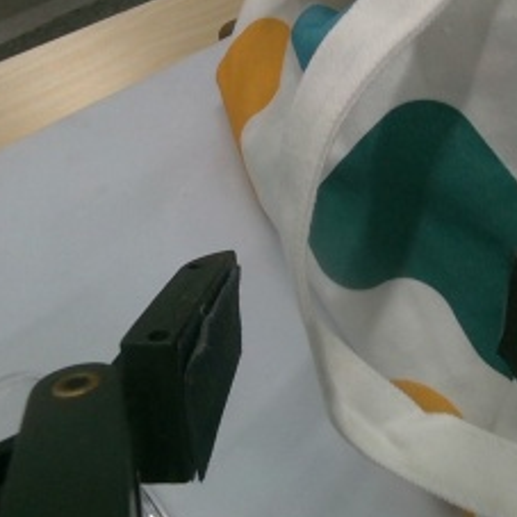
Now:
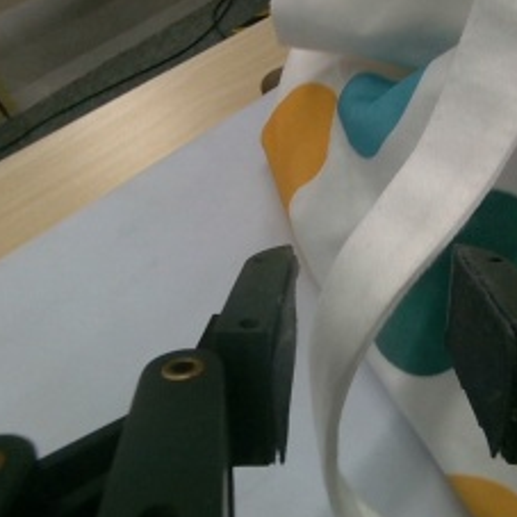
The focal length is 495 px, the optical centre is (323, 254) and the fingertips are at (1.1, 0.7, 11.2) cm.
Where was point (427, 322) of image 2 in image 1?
[364, 235]
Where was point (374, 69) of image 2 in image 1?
[326, 1]
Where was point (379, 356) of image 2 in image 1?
[317, 270]
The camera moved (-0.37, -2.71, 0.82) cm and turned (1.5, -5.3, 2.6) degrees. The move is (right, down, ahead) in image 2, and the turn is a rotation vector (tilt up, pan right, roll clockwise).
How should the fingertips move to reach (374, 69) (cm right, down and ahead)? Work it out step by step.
Same point in image 1: (326, 1)
Lens distortion: small
Corrected for the turn = (326, 1) rotated by (-1.5, 5.3, -2.6) degrees = (360, 15)
Shift in y = 15 − 69 = -54 px
Pixels from centre = 15 − 254 = -239 px
Depth = (focal length × move down − pixels from centre × move ahead) / shift = (495 × (-2.71) − (-239) × 0.82) / (-54) = (-1341.45 − (-195.98)) / (-54) = -1145.47 / (-54) = 21.2 cm
Right of the camera = (x − centre x) × depth / focal length = (374 − 323) × 21.2 / 495 = 2.2 cm
Down from the camera = (y − centre y) × depth / focal length = (69 − 254) × 21.2 / 495 = -7.9 cm
From the fingertips = (right, down, depth) − fingertips = (2.2, -7.9, 21.2) − (1.1, 0.7, 11.2) = (1.1, -8.6, 10.0) cm
Is that point where the fingertips would close? no
